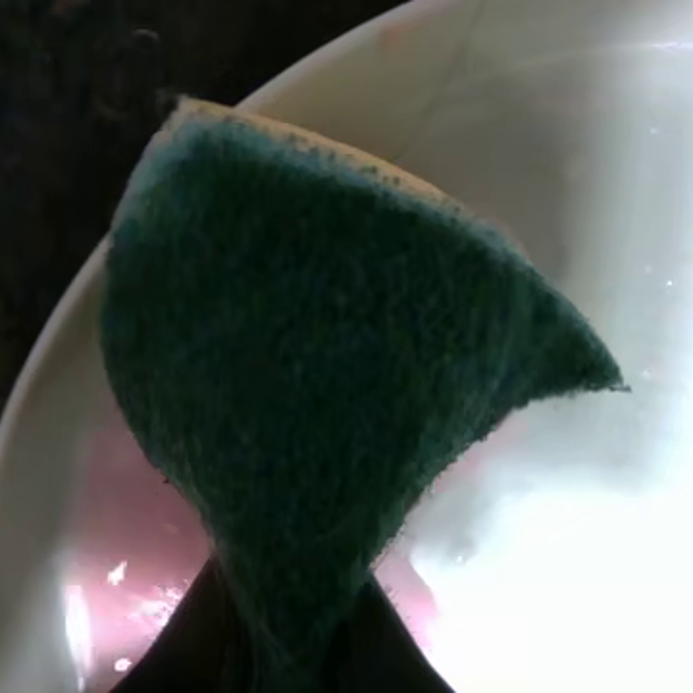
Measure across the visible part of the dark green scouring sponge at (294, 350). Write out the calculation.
True size ≈ 4.3 cm
Edges: (167, 476), (447, 200)
Size in the image = √((447 − 167)² + (476 − 200)²) = 393 px
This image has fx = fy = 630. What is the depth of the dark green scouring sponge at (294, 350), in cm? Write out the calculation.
Depth = focal length × true size / size in the image = 630 × 4.3 / 393 = 6.9 cm
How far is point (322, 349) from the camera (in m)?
0.066
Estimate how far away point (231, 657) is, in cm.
6.6
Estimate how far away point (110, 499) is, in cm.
9.1
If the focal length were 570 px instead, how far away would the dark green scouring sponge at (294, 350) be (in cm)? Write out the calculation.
Depth = focal length × true size / size in the image = 570 × 4.3 / 393 = 6.2 cm
